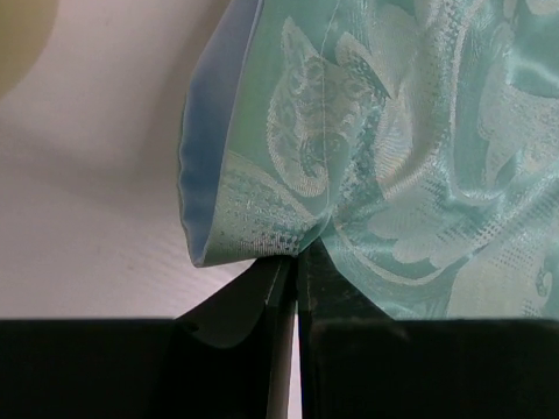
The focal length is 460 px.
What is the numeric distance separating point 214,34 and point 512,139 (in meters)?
0.132

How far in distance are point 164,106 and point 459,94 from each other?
11.1 cm

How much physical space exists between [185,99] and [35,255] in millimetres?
75

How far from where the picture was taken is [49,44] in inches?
5.53

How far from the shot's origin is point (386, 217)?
0.174 m

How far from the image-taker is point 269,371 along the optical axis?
83 mm

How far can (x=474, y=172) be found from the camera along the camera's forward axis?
0.186 metres

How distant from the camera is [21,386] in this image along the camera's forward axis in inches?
1.31

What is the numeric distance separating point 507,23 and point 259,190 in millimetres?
121

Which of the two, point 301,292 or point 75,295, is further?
point 75,295

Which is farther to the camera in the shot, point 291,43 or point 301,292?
point 291,43

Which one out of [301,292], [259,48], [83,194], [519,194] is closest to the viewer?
[301,292]

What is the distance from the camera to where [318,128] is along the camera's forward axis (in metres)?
0.151

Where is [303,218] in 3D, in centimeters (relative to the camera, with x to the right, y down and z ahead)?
(0.8, 0.3, 14.5)

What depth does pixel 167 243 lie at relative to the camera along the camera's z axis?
171 millimetres

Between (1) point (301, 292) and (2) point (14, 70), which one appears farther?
(2) point (14, 70)

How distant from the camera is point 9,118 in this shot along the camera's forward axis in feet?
0.477

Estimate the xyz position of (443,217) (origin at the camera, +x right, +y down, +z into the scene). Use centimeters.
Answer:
(6.9, 0.3, 18.7)

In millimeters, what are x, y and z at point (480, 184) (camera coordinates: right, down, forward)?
(86, -11, 189)

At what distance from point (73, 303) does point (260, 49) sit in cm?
11.2

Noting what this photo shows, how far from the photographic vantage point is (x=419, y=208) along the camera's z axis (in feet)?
0.590

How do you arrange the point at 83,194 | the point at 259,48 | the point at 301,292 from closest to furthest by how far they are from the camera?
the point at 301,292, the point at 259,48, the point at 83,194

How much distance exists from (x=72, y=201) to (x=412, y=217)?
0.410 ft
